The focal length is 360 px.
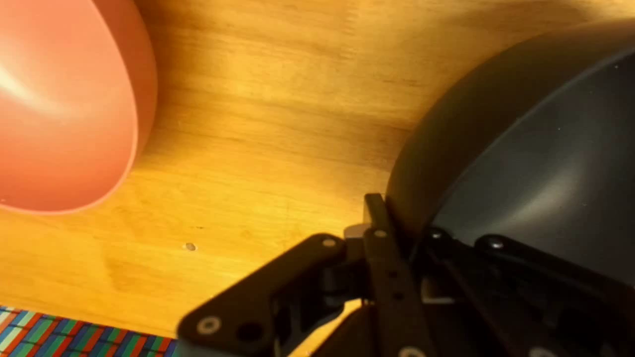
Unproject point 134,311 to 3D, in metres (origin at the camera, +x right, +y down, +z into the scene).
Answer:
(-0.193, 0.138, 0.383)

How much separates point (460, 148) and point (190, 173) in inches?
8.09

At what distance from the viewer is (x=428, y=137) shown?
13.4cm

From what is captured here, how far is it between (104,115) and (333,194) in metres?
0.16

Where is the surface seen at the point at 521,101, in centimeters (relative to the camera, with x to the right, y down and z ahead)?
(5.8, -2.2, 10.4)

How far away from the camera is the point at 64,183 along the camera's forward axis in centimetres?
22.4

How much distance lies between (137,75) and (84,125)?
10.3 centimetres

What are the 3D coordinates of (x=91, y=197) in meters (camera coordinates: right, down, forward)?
(-0.128, 0.010, 0.206)

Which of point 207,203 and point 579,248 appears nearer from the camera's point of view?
point 579,248

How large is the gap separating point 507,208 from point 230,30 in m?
0.19

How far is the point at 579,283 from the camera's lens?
9.9 centimetres

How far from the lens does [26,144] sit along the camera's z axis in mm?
238

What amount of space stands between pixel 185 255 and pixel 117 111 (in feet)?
0.46

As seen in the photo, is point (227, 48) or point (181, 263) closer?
point (227, 48)

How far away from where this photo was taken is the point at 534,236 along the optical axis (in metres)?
0.21

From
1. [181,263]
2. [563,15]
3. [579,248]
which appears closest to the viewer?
[563,15]

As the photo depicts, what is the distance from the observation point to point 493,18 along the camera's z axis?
0.18 meters

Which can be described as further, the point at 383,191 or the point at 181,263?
the point at 181,263

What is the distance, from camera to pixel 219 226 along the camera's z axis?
294mm

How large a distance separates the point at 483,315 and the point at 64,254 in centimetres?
38.0

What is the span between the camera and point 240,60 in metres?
0.21

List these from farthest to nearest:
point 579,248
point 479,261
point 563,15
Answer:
point 579,248 → point 563,15 → point 479,261

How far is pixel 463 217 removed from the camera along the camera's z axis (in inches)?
8.16
